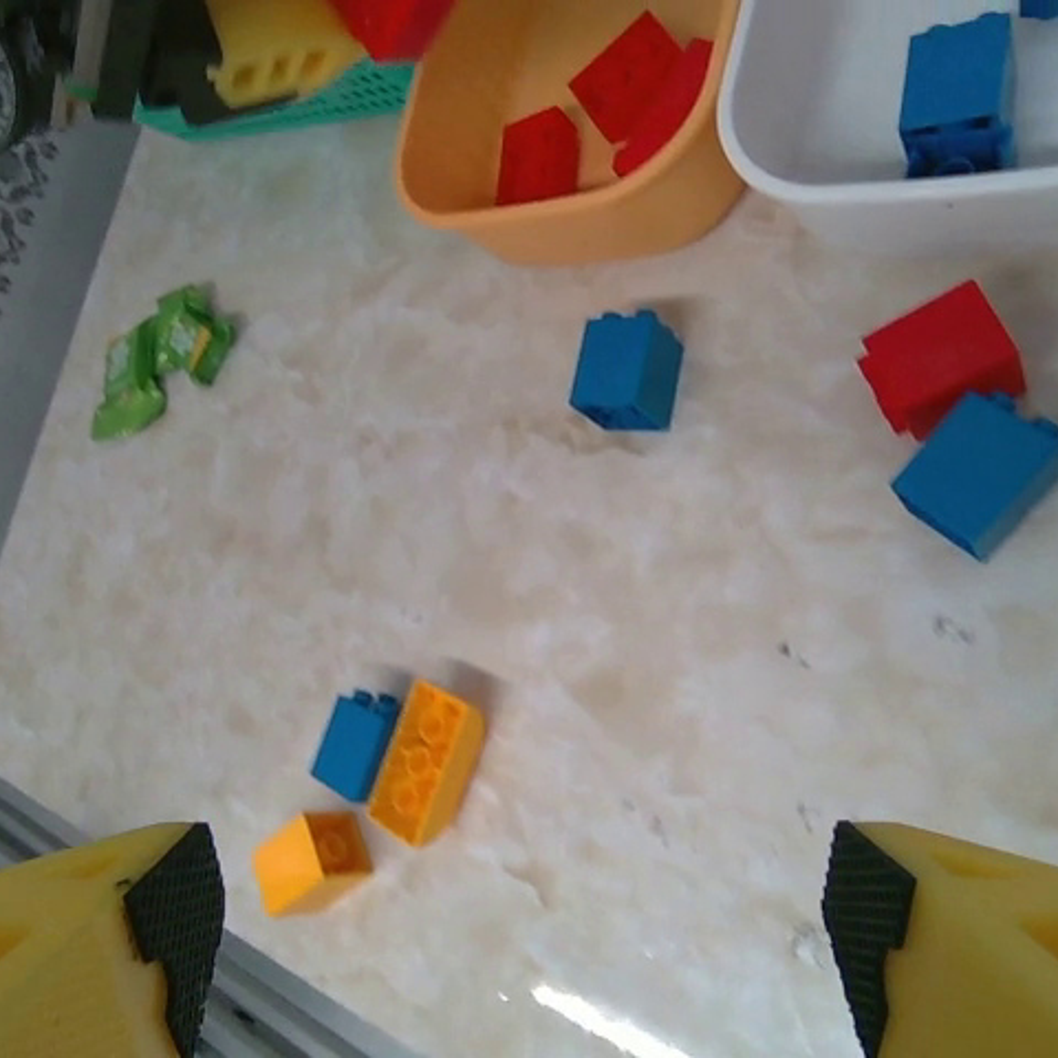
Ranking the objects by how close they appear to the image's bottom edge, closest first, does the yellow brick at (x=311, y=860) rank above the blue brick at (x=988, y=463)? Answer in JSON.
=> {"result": "yes"}
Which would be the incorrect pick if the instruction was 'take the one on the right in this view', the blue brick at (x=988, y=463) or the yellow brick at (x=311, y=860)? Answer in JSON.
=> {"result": "the yellow brick"}
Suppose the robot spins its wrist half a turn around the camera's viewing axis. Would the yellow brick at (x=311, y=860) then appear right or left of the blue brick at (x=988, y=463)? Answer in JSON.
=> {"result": "right"}
